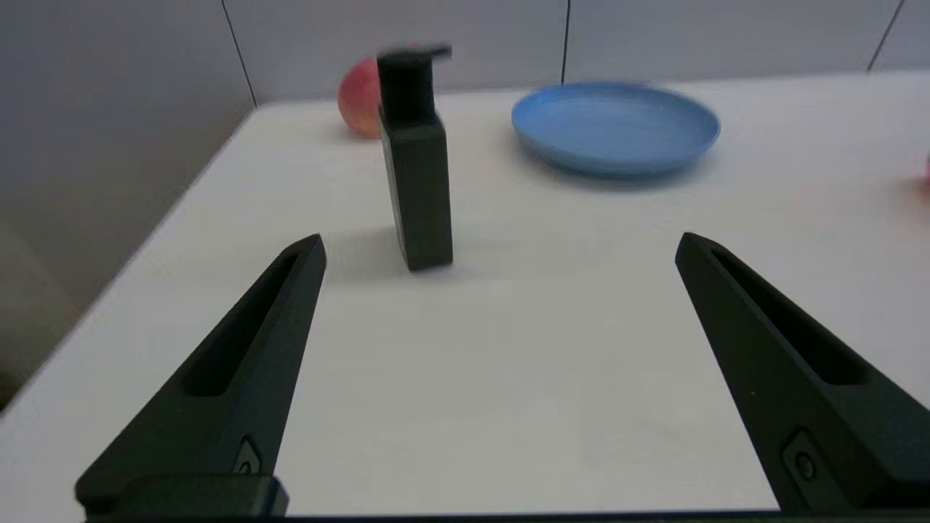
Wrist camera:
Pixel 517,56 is 0.041 metres above the tabletop.
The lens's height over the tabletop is 0.211 metres.
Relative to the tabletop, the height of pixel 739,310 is 0.142 metres.
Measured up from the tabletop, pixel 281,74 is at 0.035 metres.
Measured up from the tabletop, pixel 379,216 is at 0.000 metres.
